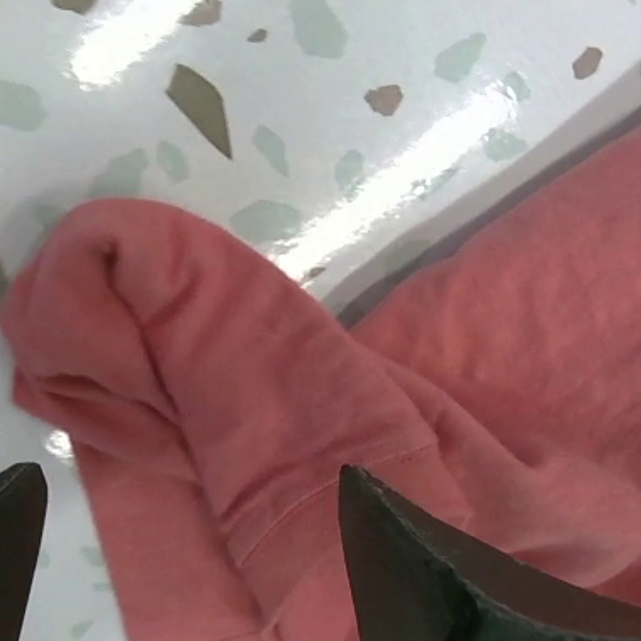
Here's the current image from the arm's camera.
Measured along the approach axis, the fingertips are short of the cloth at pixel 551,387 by 4.5 centimetres.
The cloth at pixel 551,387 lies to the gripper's right.
